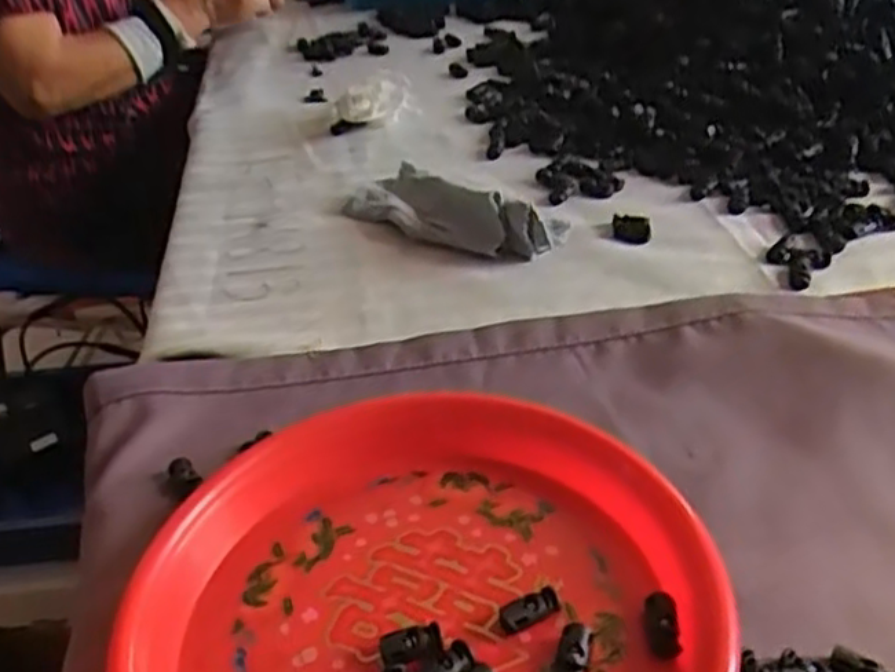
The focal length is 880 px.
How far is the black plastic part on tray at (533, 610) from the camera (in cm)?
39.3
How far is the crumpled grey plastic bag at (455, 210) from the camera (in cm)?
68.0
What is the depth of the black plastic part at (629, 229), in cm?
66.2
